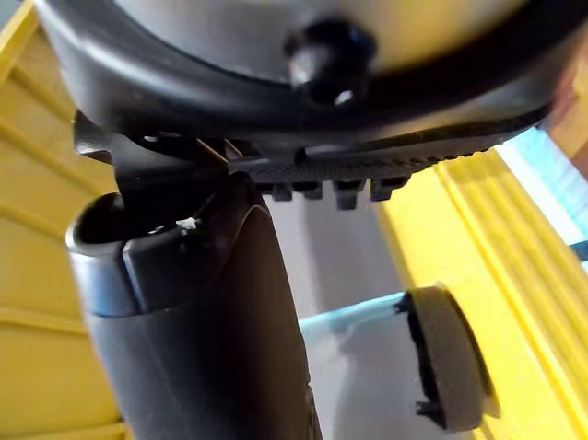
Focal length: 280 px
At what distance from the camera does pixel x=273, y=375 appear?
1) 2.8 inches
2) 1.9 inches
1)
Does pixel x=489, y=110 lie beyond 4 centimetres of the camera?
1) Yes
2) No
1)
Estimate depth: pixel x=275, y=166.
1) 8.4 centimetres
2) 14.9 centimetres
1)
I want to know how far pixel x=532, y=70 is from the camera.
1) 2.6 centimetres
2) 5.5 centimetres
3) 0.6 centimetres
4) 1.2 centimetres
2)
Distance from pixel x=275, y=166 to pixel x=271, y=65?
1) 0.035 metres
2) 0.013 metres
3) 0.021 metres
1)
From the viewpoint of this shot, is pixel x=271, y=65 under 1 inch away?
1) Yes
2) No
2)
